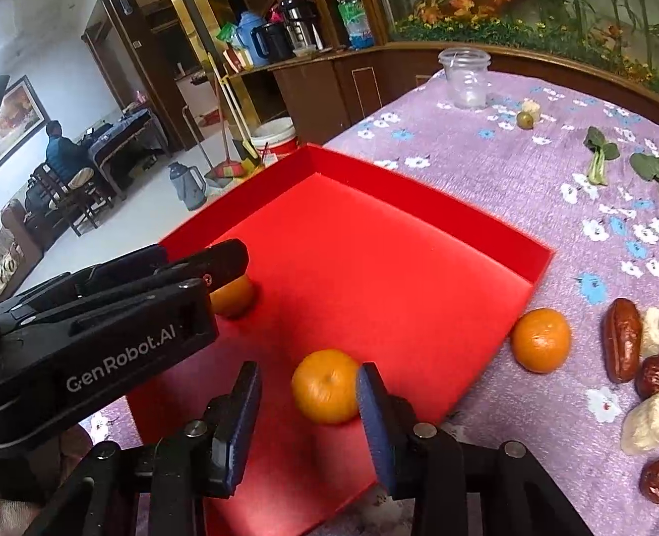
How much distance separates the camera from point x=79, y=194? A rough figure will do.
Answer:
2.43 m.
Is it more than 0.06 m from the camera to point x=395, y=512?
Answer:
Yep.
How far away from the viewer does point x=270, y=213 sit? A rough figure will do.
Answer:
0.27 m.
Say whether point x=513, y=267 sits closer to the lens than point x=245, y=192 does.
Answer:
Yep.
how about point x=75, y=308, is it farther than 0.05 m from the camera
Answer:
Yep.
I'd like the distance from the camera to point x=521, y=338. A rough figure will do.
Answer:
0.13 m.
